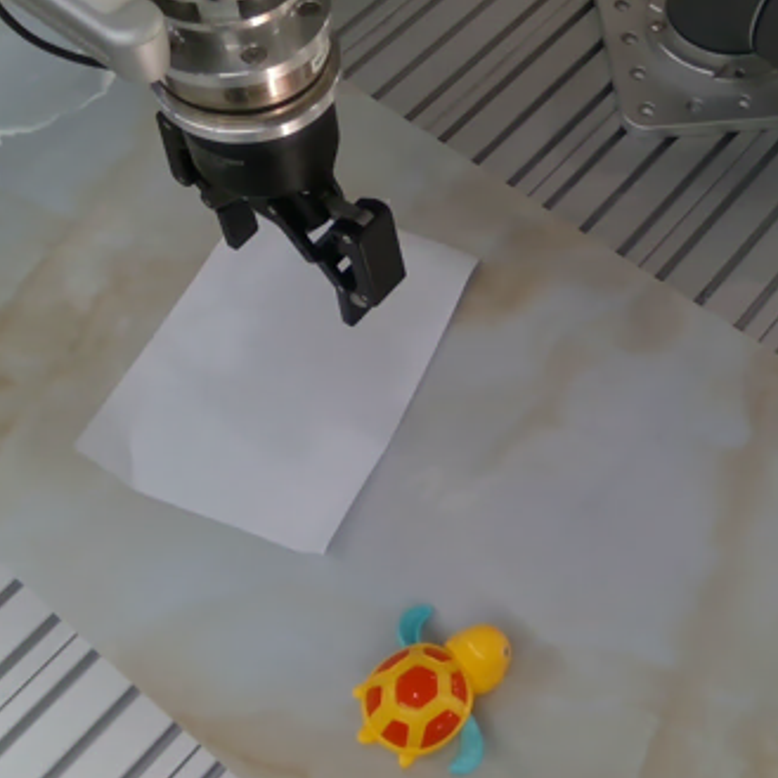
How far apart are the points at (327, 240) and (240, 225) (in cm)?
9.4
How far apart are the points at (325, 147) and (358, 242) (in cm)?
4.9
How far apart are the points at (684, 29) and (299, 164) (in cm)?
58.1
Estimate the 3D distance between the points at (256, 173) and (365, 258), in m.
0.07
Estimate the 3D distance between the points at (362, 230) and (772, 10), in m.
0.52
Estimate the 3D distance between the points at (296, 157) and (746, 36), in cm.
55.4
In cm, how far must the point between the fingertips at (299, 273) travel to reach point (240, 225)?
4.5
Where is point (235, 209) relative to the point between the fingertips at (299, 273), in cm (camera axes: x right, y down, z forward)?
-3.5, -3.6, -1.3
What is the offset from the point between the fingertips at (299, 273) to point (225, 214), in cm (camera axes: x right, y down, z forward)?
-3.9, -3.3, -1.8
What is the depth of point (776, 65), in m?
0.93
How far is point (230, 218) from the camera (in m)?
0.64
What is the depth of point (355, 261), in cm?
55.8
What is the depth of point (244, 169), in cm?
51.6
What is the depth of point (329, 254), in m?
0.58
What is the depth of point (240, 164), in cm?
51.4
